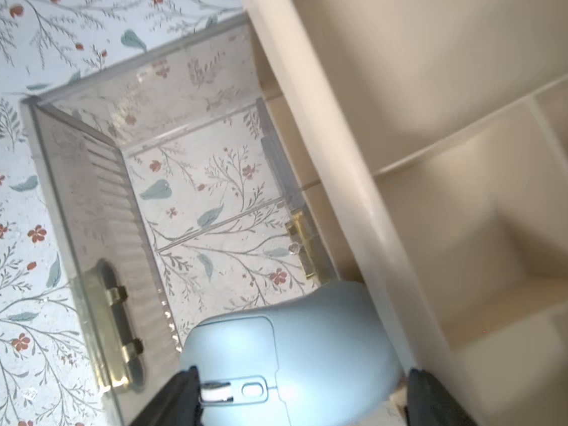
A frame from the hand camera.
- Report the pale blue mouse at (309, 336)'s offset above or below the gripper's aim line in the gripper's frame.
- 0.027 m down
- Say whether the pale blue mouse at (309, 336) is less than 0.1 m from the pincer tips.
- Yes
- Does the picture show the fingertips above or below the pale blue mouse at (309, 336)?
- Below
